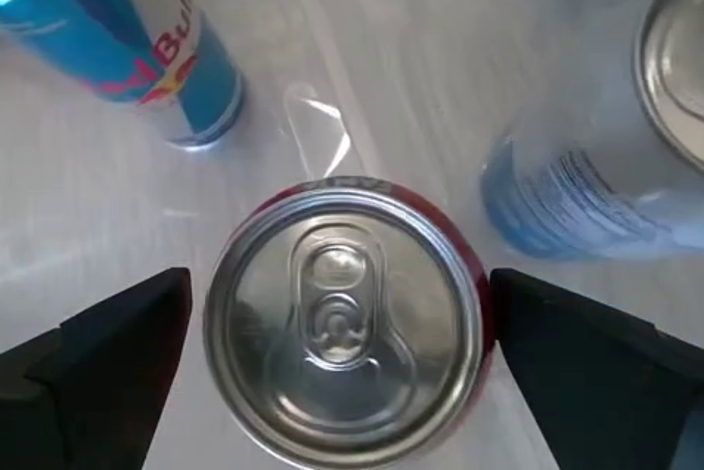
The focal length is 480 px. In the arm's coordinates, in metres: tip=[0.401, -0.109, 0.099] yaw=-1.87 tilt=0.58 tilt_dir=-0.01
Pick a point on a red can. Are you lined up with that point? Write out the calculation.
Red can: at (344, 325)
Going straight down, the gripper lands at: (347, 291)
Gap right in the picture: about 0.001 m
Gap up in the picture: about -0.007 m
Picture right, in the arm's axes = (cos(yaw), sin(yaw)) = (cos(-1.87), sin(-1.87)) = (-0.295, -0.956)
Picture up, in the arm's axes = (-sin(yaw), cos(yaw)) = (0.956, -0.295)
Move = gap right * picture right + gap up * picture up = 0.001 * (-0.295, -0.956) + (-0.007) * (0.956, -0.295) = (-0.007, 0.001) m
Target = tip + move = (0.401, -0.109) + (-0.007, 0.001) = (0.394, -0.108) m
Length of the move = sqrt((-0.007)^2 + 0.001^2) = 0.007 m
Lined up (within 0.02 m)? 0.007 < 0.02, so yes
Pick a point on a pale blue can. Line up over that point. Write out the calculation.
Pale blue can: at (654, 114)
Going straight down, the gripper lands at: (347, 291)
Gap right in the picture: about 0.062 m
Gap up in the picture: about 0.033 m
Picture right, in the arm's axes = (cos(yaw), sin(yaw)) = (cos(-1.87), sin(-1.87)) = (-0.295, -0.956)
Picture up, in the arm's axes = (-sin(yaw), cos(yaw)) = (0.956, -0.295)
Move = gap right * picture right + gap up * picture up = 0.062 * (-0.295, -0.956) + 0.033 * (0.956, -0.295) = (0.013, -0.069) m
Target = tip + move = (0.401, -0.109) + (0.013, -0.069) = (0.414, -0.178) m
Length of the move = sqrt(0.013^2 + (-0.069)^2) = 0.070 m
Already lined up (within 0.02 m)? 0.070 >= 0.02, so no
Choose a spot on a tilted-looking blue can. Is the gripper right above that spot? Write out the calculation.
Tilted-looking blue can: at (109, 19)
Going straight down, the gripper lands at: (347, 291)
Gap right in the picture: about -0.062 m
Gap up in the picture: about 0.073 m
Picture right, in the arm's axes = (cos(yaw), sin(yaw)) = (cos(-1.87), sin(-1.87)) = (-0.295, -0.956)
Picture up, in the arm's axes = (-sin(yaw), cos(yaw)) = (0.956, -0.295)
Move = gap right * picture right + gap up * picture up = -0.062 * (-0.295, -0.956) + 0.073 * (0.956, -0.295) = (0.088, 0.038) m
Target = tip + move = (0.401, -0.109) + (0.088, 0.038) = (0.489, -0.071) m
Length of the move = sqrt(0.088^2 + 0.038^2) = 0.096 m
Lined up (within 0.02 m)? 0.096 >= 0.02, so no
